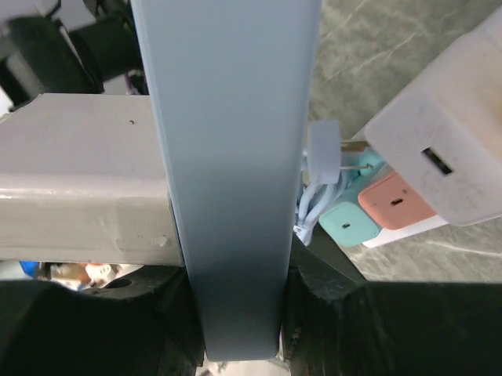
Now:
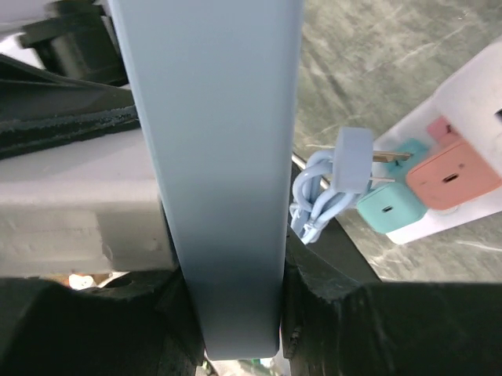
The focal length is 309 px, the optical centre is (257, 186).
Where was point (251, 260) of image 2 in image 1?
moved
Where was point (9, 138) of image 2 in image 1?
moved
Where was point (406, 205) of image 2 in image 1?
[362, 223]
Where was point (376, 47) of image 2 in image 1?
[332, 55]
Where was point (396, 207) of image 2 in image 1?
[353, 224]
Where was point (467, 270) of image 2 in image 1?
[439, 268]
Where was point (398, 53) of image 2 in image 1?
[354, 62]
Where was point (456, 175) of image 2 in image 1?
[402, 199]
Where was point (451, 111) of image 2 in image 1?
[382, 147]
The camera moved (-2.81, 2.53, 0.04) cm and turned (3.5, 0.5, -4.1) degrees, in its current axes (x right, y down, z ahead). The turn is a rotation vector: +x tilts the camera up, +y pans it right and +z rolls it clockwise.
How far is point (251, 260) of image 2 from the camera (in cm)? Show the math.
In image 1: it moved, so can't triangulate
Depth ≈ 8.0 cm
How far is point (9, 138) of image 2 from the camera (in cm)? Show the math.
In image 1: it moved, so can't triangulate
Depth ≈ 7.2 cm
